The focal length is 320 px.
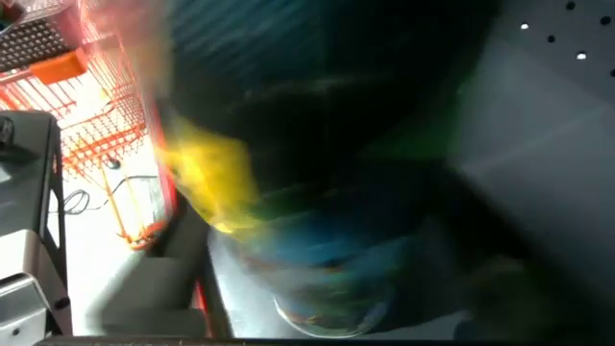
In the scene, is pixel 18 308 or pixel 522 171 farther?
pixel 18 308

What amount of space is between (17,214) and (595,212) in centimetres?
50.7

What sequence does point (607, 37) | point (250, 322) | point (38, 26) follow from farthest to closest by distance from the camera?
point (38, 26), point (607, 37), point (250, 322)

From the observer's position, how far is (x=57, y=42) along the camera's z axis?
0.558 meters

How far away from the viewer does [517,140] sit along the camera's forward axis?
9.00 inches

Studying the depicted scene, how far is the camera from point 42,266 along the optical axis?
31.1cm

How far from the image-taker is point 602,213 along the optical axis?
0.628 feet

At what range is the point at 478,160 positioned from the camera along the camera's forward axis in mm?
222

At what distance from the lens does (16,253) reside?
0.305 meters

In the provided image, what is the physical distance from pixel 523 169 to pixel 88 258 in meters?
1.359

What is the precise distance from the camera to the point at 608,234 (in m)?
0.183

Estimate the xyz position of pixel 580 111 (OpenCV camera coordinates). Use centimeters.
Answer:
(20.7, -4.7, 23.3)

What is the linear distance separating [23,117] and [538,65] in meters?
0.588

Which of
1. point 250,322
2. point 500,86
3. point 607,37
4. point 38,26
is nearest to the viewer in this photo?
point 250,322

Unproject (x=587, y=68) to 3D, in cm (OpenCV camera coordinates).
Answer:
(20.0, -7.4, 21.9)

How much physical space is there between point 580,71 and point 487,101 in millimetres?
60

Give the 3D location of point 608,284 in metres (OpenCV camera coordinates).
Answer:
(0.164, 0.060, 0.169)

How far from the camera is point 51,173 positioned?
376 mm

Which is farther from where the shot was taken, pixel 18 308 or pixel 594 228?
pixel 18 308

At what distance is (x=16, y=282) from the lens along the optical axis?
295 millimetres

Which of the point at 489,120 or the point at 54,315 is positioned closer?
the point at 489,120

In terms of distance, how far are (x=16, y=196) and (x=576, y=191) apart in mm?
518
